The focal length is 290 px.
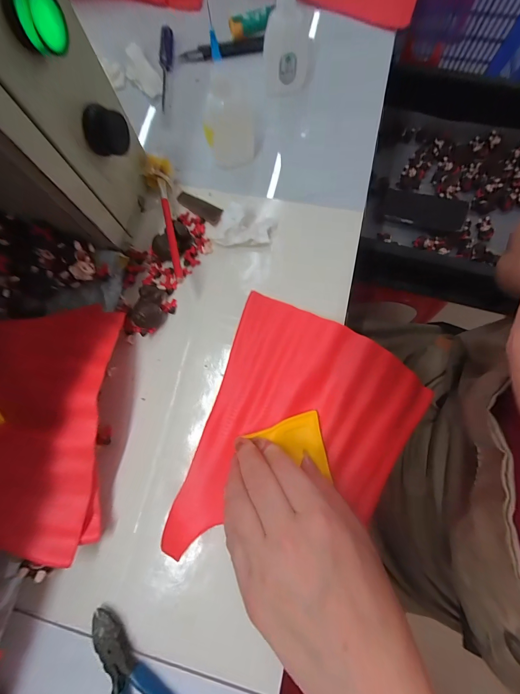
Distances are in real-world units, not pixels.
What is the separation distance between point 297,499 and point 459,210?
0.65 m

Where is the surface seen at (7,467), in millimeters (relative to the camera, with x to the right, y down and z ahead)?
(-181, 87, 205)

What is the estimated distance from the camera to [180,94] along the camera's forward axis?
32.5 centimetres

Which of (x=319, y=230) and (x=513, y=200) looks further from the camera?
(x=513, y=200)

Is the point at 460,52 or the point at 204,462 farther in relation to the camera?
the point at 460,52

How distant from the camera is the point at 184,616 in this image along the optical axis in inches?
8.45

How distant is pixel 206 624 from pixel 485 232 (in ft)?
2.44

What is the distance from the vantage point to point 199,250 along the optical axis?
278 millimetres

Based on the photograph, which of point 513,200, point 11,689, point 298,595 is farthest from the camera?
point 513,200

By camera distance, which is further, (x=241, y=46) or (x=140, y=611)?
(x=241, y=46)

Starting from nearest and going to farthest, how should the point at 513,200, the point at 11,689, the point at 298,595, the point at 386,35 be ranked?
the point at 298,595, the point at 11,689, the point at 386,35, the point at 513,200

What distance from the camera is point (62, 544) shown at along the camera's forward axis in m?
0.20

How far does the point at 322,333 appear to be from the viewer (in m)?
0.24

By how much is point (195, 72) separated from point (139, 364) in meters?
0.33

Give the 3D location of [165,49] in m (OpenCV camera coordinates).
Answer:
(-0.106, -0.333, 0.320)

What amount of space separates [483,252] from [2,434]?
760 mm

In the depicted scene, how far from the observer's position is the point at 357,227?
0.899ft

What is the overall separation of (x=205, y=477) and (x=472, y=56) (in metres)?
1.57

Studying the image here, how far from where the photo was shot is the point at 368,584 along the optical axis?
145 millimetres

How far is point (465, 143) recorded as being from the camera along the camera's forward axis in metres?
0.61

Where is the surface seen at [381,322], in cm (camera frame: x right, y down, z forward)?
(19.6, -3.9, 45.9)

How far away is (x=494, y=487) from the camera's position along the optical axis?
151 mm
